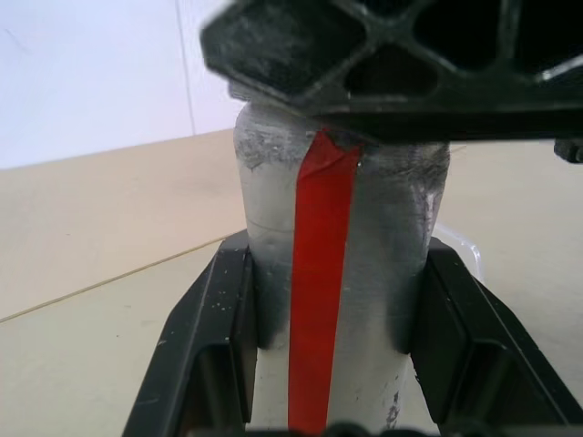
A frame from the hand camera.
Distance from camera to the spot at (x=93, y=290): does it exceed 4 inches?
yes
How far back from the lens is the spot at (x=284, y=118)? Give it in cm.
6.2 centimetres
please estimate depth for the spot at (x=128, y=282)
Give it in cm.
26.1 centimetres
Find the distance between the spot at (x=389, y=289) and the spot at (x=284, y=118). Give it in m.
0.038 metres
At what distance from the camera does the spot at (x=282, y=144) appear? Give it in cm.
6.2 centimetres
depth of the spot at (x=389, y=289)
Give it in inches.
2.8 inches
